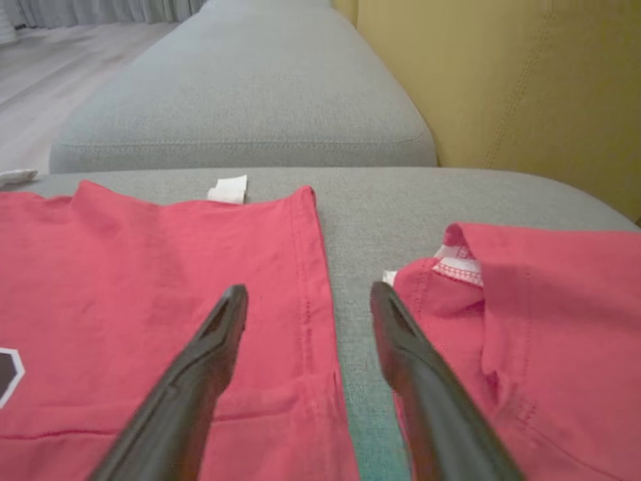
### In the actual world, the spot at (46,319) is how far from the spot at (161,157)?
31.0 cm

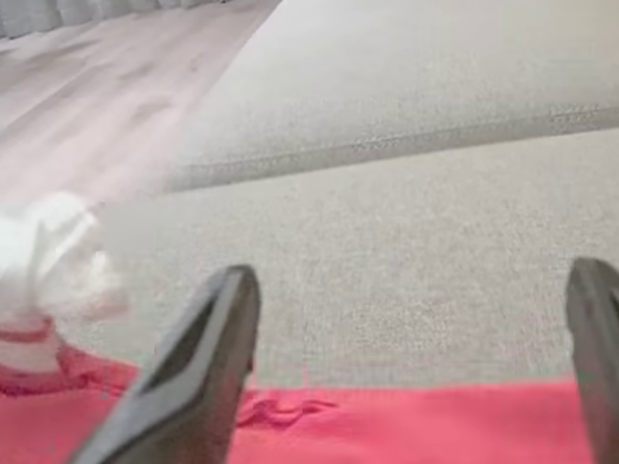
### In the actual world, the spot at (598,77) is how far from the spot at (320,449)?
52.8 cm

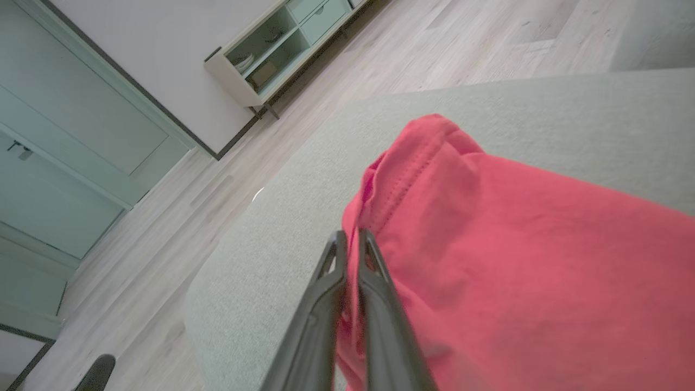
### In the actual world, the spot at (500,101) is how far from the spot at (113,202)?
307.7 cm

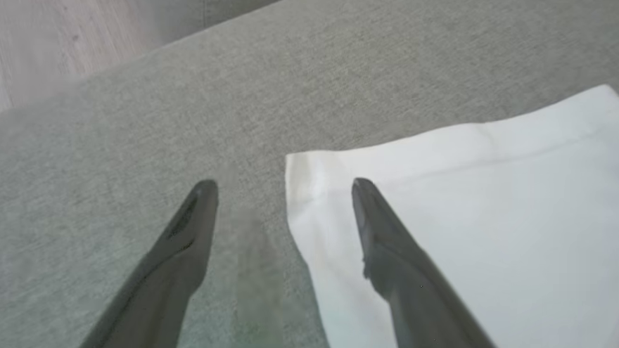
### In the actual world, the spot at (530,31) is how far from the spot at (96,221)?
22.2 cm

